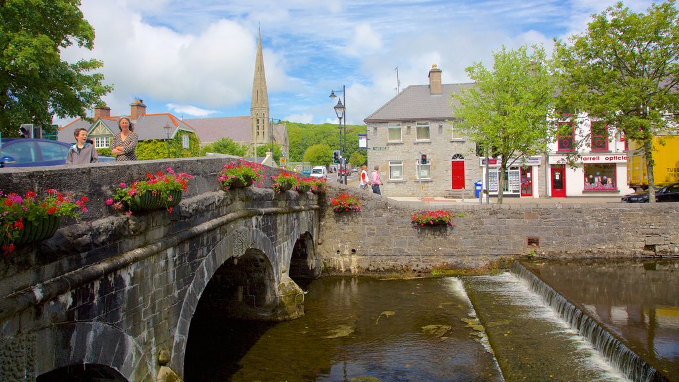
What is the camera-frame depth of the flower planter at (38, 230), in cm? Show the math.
Edges: (16, 243), (61, 217)
True size across the view ≈ 37.5 cm
Apparent size = sqrt((61 - 16)^2 + (243 - 217)^2) = 52 px
Focal length ≈ 500 px
Depth = focal length * true size / apparent size = 500 * 37.5 / 52 = 360.6 cm
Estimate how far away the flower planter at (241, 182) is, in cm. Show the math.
Edges: (230, 183), (254, 181)
True size across the view ≈ 38.1 cm
Apparent size = sqrt((254 - 230)^2 + (183 - 181)^2) = 24 px
Depth = focal length * true size / apparent size = 500 * 38.1 / 24 = 793.8 cm
